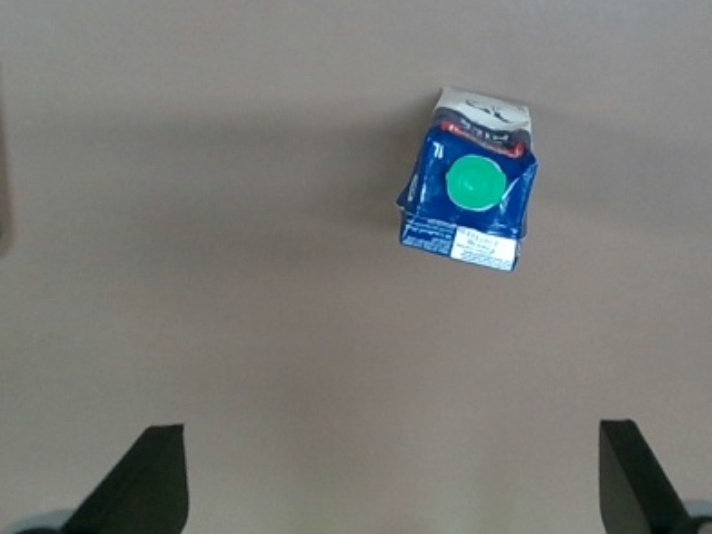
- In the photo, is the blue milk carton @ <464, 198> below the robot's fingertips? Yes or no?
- No.
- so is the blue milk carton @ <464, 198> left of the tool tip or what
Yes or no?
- no
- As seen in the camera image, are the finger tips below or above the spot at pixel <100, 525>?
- In the camera image, the finger tips are above the spot at pixel <100, 525>.
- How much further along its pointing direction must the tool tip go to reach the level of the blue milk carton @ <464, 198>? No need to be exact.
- The blue milk carton @ <464, 198>: 25 centimeters.
